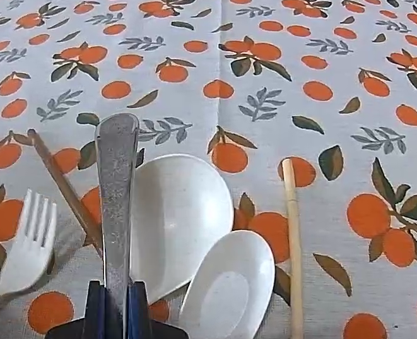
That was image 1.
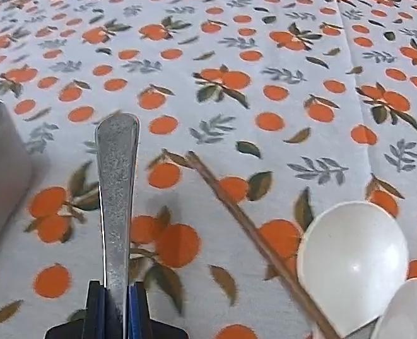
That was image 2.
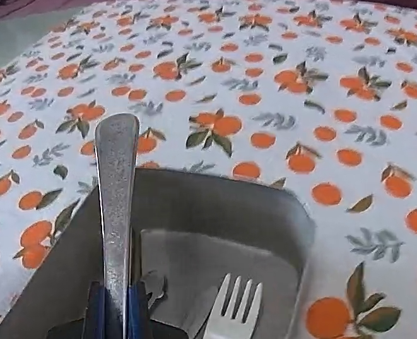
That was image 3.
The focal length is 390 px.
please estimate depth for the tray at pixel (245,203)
About 0.211 metres
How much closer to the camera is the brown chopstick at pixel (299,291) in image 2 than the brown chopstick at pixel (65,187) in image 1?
0.031 metres
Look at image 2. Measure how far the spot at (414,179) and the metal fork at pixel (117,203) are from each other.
About 0.197 metres
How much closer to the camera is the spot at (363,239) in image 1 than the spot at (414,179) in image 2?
0.054 metres
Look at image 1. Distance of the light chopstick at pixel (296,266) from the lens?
About 0.167 metres
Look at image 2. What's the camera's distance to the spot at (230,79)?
About 0.319 metres
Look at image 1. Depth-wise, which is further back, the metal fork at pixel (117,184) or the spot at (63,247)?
The spot at (63,247)
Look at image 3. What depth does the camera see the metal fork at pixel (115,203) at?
About 0.138 metres
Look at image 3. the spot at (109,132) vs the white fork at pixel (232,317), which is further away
The white fork at pixel (232,317)
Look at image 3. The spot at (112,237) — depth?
About 0.130 metres
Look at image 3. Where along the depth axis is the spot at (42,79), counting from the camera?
About 0.472 metres
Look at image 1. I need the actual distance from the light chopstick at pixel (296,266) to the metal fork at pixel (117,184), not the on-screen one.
About 0.087 metres
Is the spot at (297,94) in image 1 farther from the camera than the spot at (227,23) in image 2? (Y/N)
N
